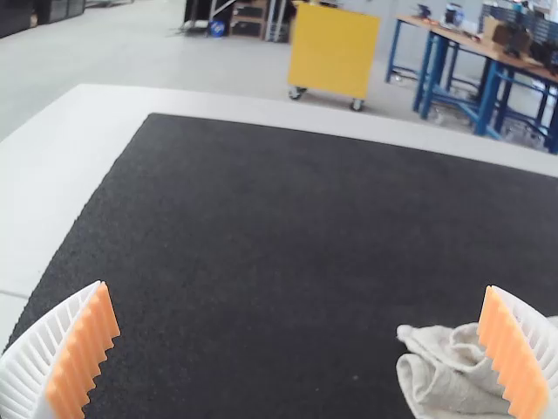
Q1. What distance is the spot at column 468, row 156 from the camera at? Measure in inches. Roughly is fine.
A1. Depth: 37in.

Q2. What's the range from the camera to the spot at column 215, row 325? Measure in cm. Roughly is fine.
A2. 39cm from the camera.

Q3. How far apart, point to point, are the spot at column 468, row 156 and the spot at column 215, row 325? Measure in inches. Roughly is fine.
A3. 29in or so.

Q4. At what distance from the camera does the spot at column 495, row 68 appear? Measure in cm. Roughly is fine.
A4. That's 293cm.

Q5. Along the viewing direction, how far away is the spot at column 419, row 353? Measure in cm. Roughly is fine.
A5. The depth is 39cm.

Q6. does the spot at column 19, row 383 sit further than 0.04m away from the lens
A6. yes

